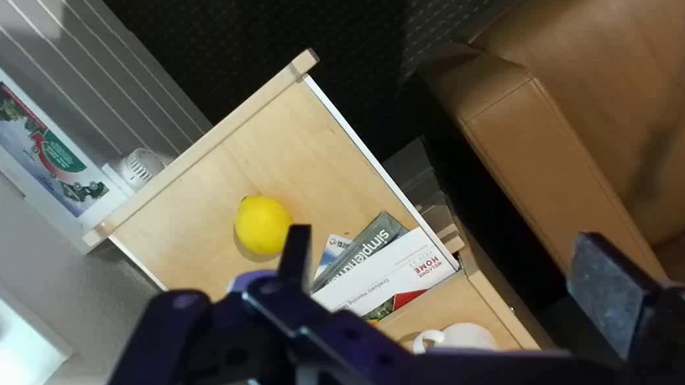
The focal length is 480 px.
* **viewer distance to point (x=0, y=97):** 68.2 cm.
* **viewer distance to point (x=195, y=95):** 130.4 cm.
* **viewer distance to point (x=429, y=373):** 8.0 cm.
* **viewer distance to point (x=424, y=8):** 120.5 cm.
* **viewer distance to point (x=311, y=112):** 58.0 cm.
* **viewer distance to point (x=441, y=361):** 8.8 cm.
